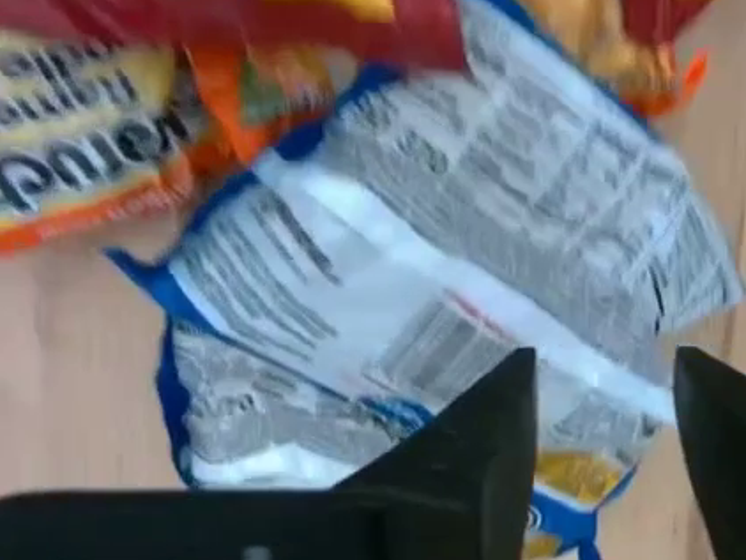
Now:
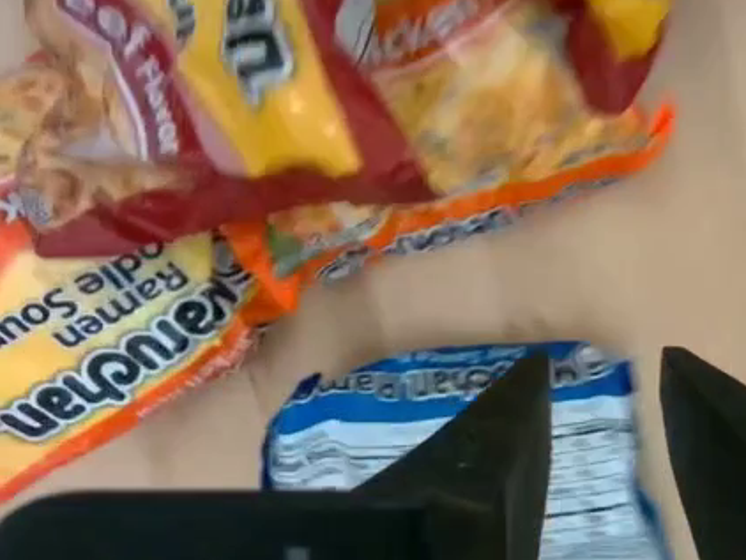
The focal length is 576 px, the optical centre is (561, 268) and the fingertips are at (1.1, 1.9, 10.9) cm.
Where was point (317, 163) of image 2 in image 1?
out of view
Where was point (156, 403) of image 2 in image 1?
[66, 227]
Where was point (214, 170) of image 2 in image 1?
out of view
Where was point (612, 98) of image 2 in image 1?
[658, 27]
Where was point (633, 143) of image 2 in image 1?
[659, 86]
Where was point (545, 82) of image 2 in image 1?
out of view
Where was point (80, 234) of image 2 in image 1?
[15, 2]
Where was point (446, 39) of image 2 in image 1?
out of view
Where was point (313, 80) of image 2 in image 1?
out of view
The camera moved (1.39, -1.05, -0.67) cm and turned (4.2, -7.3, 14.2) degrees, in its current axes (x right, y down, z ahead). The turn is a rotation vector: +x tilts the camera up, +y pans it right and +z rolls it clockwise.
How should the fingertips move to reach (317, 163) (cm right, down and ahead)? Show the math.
In image 1: out of view, so can't triangulate
Depth by eye: about 11.5 cm
Right of the camera = (x - centre x) * depth / focal length = (317 - 561) * 11.5 / 576 = -4.9 cm
Down from the camera = (y - centre y) * depth / focal length = (163 - 268) * 11.5 / 576 = -2.1 cm
Offset = (right, down, depth) - fingertips = (-4.9, -2.1, 11.5) - (1.1, 1.9, 10.9) = (-6.0, -4.0, 0.6) cm
Between the fingers? no
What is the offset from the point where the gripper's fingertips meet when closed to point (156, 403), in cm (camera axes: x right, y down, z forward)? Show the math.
In image 1: (66, 227)
Lens distortion: small
Without the rotation = (66, 227) rotated by (-4.2, 7.3, -14.2) degrees = (189, 374)
Disparity in x = 189 - 156 = 33 px
Pixels from centre = 189 - 561 = -372 px
Depth = (focal length * move right - pixels from centre * move ahead) / disparity = (576 * 1.39 - (-372) * (-0.67)) / 33 = (800.64 - 249.24) / 33 = 551.4 / 33 = 16.7 cm
Right of the camera: about -11.9 cm
Down from the camera: about 4.0 cm
Offset = (right, down, depth) - fingertips = (-11.9, 4.0, 16.7) - (1.1, 1.9, 10.9) = (-13.0, 2.1, 5.8) cm
Between the fingers? no
